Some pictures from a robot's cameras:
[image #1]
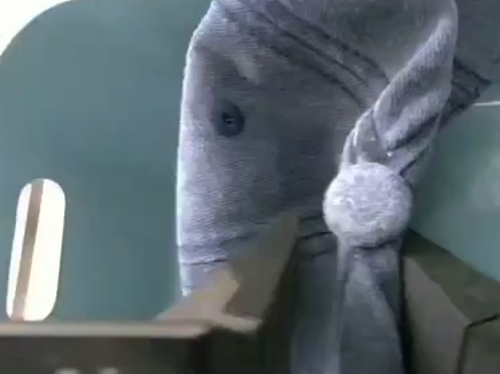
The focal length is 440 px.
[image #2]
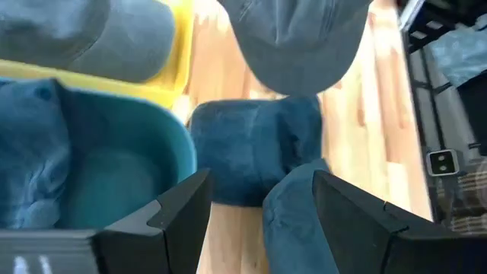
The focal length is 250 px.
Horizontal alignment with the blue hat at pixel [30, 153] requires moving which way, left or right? left
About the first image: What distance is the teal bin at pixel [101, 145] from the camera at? 0.198 meters
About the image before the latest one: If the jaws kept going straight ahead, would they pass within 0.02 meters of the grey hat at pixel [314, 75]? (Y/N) N
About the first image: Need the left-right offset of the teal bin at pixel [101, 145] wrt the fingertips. 0.103 meters left
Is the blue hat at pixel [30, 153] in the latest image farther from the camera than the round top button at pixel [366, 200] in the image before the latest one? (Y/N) Y
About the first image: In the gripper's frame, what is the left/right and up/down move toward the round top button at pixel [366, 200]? 0.001 meters right, 0.022 meters up
